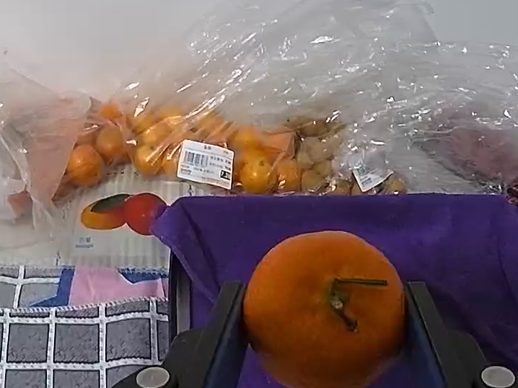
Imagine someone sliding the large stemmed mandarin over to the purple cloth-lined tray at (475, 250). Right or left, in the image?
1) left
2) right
2) right

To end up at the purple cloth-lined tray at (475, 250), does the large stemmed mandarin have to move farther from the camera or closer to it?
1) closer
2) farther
2) farther

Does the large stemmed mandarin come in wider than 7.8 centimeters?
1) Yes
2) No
2) No

